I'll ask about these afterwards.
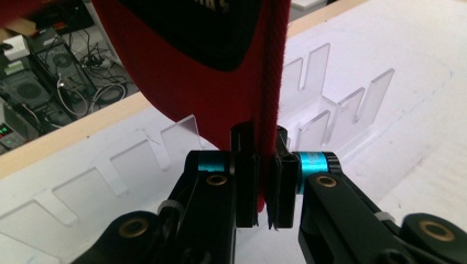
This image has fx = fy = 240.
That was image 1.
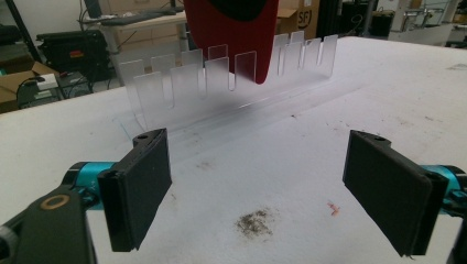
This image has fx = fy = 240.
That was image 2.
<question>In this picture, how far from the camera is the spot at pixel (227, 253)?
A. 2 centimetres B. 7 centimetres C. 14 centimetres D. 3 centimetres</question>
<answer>C. 14 centimetres</answer>
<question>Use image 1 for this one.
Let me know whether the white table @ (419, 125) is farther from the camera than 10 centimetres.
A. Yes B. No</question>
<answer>A. Yes</answer>
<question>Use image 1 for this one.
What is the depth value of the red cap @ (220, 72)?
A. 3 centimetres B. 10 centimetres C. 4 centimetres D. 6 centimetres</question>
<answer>B. 10 centimetres</answer>
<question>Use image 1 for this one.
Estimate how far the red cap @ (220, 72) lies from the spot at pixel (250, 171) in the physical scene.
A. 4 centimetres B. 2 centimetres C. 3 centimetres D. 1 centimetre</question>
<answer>A. 4 centimetres</answer>
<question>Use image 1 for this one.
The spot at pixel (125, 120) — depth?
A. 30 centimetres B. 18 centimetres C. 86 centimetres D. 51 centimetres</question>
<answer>A. 30 centimetres</answer>
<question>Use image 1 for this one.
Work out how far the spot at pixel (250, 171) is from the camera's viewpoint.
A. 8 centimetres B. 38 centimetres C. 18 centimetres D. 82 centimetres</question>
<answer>A. 8 centimetres</answer>
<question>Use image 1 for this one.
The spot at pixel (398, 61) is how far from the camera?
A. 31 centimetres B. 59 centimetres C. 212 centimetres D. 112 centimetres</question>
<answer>A. 31 centimetres</answer>
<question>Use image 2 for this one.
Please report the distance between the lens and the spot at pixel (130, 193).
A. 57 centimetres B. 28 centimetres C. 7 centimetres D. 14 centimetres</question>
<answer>C. 7 centimetres</answer>
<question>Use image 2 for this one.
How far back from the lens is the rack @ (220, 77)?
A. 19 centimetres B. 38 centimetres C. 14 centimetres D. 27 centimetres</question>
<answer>D. 27 centimetres</answer>
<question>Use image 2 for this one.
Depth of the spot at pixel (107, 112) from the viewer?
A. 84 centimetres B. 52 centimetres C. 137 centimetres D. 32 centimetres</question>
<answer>D. 32 centimetres</answer>
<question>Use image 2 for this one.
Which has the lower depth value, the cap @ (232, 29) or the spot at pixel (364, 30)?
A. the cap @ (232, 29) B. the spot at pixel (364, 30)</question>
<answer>A. the cap @ (232, 29)</answer>
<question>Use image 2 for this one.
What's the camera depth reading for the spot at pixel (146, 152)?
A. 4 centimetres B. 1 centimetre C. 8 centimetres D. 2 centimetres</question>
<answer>C. 8 centimetres</answer>
